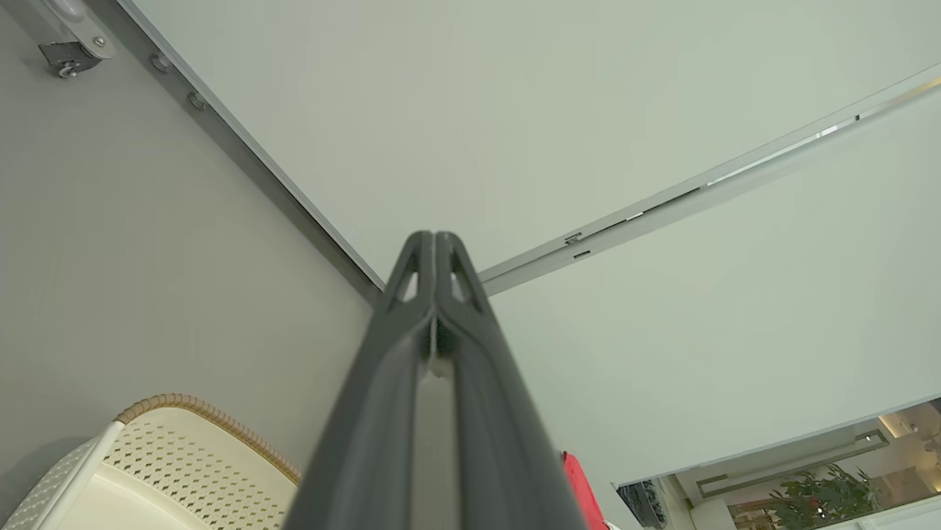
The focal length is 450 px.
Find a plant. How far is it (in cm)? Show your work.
Location: (819, 492)
Edges: (773, 511), (868, 483)
Size in the image = sqrt((868 - 773)**2 + (511 - 483)**2) = 99 px
True size ~ 76.9 cm
Distance from the camera = focal length * true size / size in the image = 450 * 76.9 / 99 = 349.5 cm
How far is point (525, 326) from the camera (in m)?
1.06
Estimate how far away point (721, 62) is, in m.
0.70
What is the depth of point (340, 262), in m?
1.02
